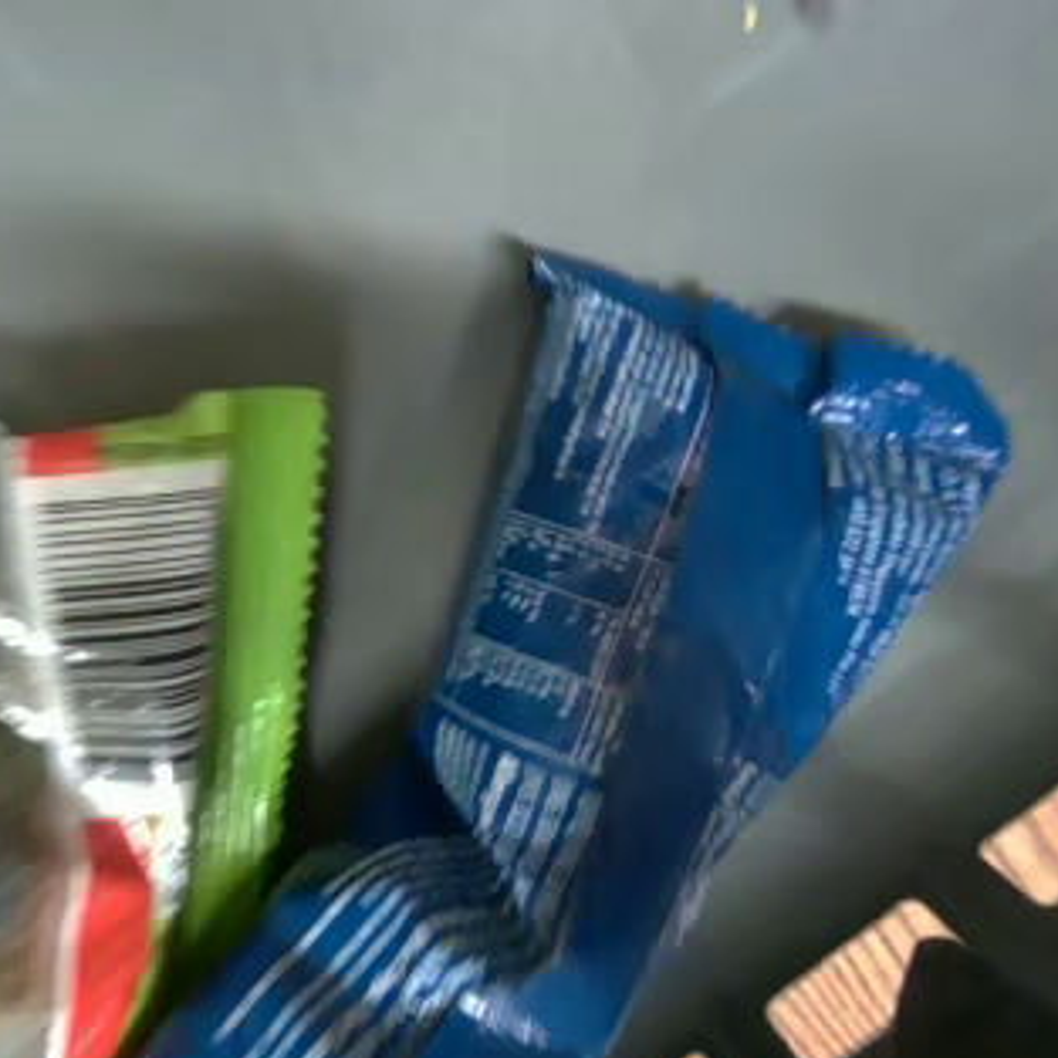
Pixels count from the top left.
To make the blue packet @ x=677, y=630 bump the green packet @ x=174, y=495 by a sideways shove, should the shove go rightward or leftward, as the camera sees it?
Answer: leftward
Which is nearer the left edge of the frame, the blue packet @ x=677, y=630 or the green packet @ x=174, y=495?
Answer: the green packet
